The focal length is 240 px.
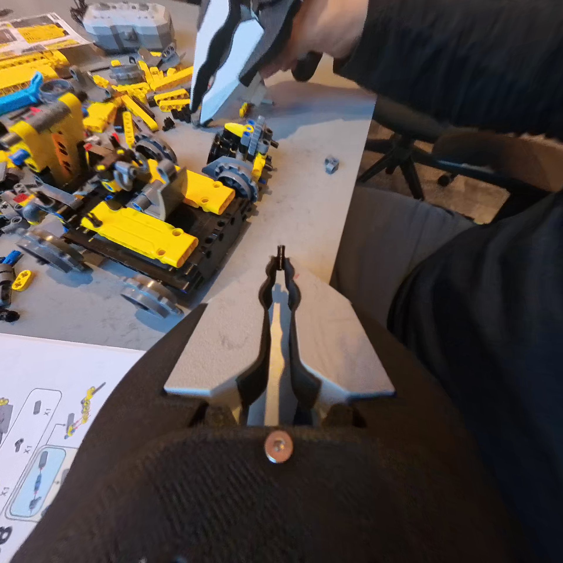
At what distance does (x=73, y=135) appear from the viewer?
0.158m

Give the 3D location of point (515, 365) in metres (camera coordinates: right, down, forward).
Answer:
(0.149, 0.053, 0.150)

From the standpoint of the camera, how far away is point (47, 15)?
1.214ft

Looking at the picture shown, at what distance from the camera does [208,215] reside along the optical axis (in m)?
0.169

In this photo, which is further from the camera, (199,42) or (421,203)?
(421,203)

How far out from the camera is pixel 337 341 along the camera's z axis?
79 mm

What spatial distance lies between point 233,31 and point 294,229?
18.5 centimetres

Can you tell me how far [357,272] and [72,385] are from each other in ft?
0.918

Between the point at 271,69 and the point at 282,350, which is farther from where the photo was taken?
the point at 271,69

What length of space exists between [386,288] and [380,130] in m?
1.413

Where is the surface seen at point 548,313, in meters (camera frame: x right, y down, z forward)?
(0.166, 0.020, 0.147)

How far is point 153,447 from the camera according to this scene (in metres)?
0.050

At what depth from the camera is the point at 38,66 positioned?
27.2 centimetres

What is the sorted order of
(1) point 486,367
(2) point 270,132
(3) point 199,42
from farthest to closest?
(3) point 199,42, (2) point 270,132, (1) point 486,367

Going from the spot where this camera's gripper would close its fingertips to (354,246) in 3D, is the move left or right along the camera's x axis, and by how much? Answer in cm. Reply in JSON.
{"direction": "right", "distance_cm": 9.4}

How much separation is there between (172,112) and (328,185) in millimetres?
195

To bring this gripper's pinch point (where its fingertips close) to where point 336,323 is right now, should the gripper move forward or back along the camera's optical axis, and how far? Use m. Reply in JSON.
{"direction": "back", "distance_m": 0.066}

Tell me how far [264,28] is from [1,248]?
0.905 ft

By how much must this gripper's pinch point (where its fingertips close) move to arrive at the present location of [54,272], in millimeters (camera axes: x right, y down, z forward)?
(-169, 9, 24)

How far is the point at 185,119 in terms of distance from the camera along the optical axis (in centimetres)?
26.3

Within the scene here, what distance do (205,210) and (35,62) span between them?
0.327 meters

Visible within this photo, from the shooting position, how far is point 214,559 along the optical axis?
3.7cm

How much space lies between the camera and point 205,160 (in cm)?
24.1

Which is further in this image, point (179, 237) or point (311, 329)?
point (179, 237)

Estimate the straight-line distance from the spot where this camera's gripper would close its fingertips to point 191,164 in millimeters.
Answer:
161

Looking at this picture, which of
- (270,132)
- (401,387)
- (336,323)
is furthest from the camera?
(270,132)

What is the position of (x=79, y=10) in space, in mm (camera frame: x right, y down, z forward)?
(-315, -422, 368)
